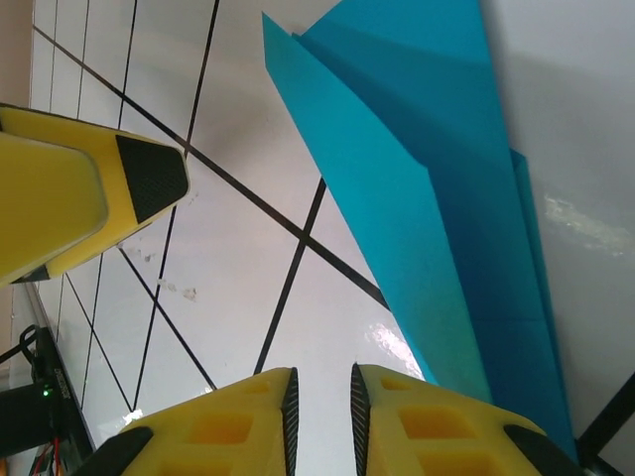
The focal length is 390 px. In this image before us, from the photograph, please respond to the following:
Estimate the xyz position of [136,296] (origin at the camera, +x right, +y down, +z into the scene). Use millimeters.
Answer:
(-123, 37, 265)

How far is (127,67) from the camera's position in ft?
0.85

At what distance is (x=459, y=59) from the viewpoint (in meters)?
0.10

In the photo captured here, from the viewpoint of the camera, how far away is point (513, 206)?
0.305 ft

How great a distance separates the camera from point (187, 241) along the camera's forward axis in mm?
210

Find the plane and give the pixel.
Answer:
(437, 219)

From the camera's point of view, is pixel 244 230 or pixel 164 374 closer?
pixel 244 230

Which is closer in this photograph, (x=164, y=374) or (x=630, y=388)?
(x=630, y=388)

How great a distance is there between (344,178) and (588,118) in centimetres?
6.4

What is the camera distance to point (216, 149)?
18.5 centimetres

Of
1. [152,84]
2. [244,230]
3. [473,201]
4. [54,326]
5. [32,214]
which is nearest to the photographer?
[32,214]

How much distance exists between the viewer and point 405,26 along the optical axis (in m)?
0.11

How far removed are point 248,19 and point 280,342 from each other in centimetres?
13.5

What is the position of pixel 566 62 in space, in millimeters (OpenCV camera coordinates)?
(55, -39, 85)

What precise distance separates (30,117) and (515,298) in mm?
138

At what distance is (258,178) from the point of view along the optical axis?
0.16m

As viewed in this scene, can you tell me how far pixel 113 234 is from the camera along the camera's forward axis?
129 millimetres

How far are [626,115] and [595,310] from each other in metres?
0.04
